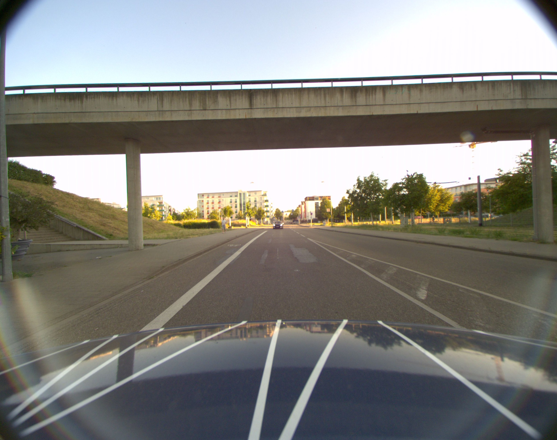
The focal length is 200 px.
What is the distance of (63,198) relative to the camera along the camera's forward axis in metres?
18.8

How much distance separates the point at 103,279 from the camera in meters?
5.49

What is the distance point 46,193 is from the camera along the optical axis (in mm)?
17922

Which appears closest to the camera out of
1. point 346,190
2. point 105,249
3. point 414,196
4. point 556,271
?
point 556,271

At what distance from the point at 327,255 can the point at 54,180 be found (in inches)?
1145

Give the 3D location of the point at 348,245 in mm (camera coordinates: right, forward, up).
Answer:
(4207, 12045, -1407)

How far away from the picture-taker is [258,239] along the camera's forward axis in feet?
54.4

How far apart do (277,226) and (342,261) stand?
26776 mm

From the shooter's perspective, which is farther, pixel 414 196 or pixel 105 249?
pixel 414 196

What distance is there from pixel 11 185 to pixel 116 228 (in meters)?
8.30

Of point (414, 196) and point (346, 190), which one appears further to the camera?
point (346, 190)

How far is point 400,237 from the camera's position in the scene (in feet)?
50.7

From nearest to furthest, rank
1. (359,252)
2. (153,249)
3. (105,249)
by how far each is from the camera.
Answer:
(359,252), (153,249), (105,249)

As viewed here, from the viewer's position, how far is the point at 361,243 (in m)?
13.0

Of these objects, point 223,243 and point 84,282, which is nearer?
point 84,282

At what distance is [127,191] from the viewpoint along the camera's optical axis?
31.2ft

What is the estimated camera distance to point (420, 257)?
8.10 metres

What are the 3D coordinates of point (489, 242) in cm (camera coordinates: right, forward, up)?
(1178, 1097, -115)

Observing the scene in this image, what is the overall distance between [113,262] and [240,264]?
494cm

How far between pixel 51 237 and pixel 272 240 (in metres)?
15.1

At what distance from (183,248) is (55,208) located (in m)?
5.92

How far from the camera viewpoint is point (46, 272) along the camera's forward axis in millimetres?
6255

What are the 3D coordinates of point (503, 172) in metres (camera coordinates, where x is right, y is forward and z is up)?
(27.44, 24.01, 6.08)
